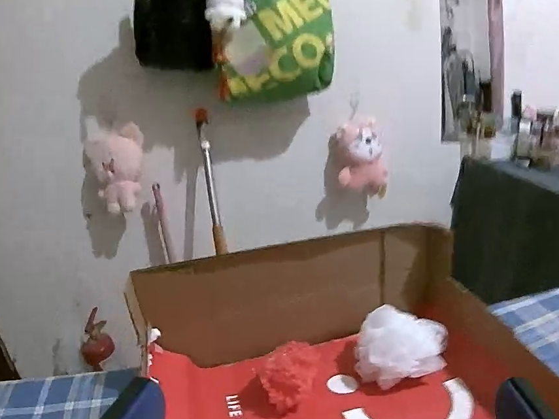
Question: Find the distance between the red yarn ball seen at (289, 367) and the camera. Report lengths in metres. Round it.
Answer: approx. 0.38 metres

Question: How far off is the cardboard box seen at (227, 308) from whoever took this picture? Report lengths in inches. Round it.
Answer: approx. 17 inches

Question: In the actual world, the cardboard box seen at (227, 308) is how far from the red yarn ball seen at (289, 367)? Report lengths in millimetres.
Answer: approx. 106 millimetres

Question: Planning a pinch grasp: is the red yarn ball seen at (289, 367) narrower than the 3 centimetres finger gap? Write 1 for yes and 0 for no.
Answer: 0

